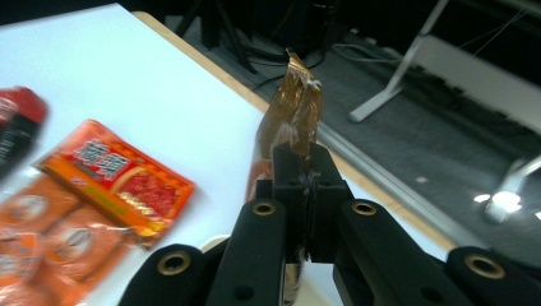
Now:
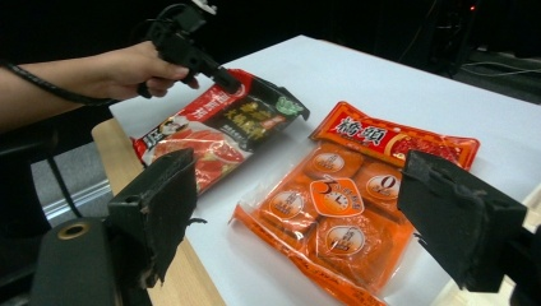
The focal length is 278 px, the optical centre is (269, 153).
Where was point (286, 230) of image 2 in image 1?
out of view
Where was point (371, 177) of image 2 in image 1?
[62, 231]
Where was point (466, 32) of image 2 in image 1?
[335, 15]
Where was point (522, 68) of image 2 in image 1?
[379, 56]
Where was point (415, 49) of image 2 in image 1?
[290, 24]
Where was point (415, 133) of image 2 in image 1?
[152, 167]
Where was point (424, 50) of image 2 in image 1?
[298, 26]
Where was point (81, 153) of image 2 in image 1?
out of view
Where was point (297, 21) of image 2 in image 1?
out of view
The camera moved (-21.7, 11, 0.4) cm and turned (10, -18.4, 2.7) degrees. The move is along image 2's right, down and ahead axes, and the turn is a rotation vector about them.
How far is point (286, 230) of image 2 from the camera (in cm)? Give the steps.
In image 1: out of view, so can't triangulate
Depth by eye: about 26.5 cm
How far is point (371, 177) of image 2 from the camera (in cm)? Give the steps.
In image 1: (62, 231)
Lens distortion: small
With the camera's turn undone = (62, 231) rotated by (-10, 18.4, -2.7) degrees = (174, 276)
Parallax in x = 174 - 371 = -197 px
Pixels from centre = 174 - 269 = -95 px
Depth = (focal length * move right - pixels from centre * move ahead) / parallax = (278 * (-21.7) - (-95) * 0.4) / (-197) = (-6032.6 - (-38)) / (-197) = -5994.6 / (-197) = 30.4 cm
